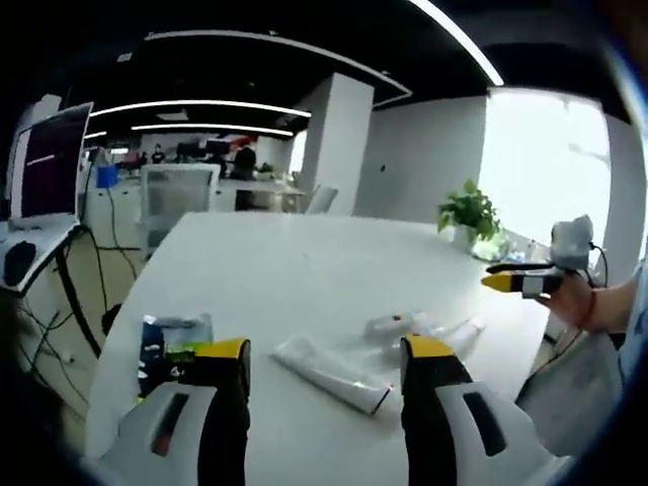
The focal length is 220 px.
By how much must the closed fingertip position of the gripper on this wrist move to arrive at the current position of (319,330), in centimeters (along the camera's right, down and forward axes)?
(-1.1, 8.7, 19.3)

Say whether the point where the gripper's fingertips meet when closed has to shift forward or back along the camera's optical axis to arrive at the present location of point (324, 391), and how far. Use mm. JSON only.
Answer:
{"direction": "forward", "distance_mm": 84}

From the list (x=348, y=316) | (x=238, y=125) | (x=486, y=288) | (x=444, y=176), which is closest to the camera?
(x=348, y=316)

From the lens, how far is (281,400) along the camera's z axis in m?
0.187

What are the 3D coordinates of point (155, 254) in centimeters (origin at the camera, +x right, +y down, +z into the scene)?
(-45.9, 3.2, 43.6)

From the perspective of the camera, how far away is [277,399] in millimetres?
187

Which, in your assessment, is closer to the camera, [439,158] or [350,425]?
[350,425]

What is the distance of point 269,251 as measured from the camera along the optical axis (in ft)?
1.961

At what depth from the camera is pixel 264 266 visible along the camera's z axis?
49.8 cm

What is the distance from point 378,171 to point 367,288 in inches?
140.23

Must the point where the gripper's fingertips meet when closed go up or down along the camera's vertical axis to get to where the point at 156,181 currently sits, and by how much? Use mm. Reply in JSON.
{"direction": "up", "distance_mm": 351}

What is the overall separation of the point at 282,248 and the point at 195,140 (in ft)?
16.722

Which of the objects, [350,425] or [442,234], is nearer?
[350,425]

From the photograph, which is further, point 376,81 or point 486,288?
point 376,81

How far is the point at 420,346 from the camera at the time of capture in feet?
0.290

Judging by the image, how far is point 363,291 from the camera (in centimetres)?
46.0

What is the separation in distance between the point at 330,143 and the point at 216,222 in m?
2.453

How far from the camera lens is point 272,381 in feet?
0.691

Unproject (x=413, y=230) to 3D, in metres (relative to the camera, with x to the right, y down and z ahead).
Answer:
(0.531, -0.077, 1.259)

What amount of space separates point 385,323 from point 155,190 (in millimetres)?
1143

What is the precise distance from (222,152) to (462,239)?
16.170 ft

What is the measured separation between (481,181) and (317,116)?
8.199ft

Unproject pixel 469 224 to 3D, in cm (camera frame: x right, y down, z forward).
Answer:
(75.0, -9.8, 96.1)

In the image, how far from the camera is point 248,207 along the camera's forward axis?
3707 mm

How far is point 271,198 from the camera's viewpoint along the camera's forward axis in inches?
155.12

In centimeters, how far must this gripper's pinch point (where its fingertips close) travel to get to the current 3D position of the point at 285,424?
14.4

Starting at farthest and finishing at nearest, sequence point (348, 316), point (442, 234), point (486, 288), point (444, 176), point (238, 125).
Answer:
point (238, 125), point (444, 176), point (442, 234), point (486, 288), point (348, 316)
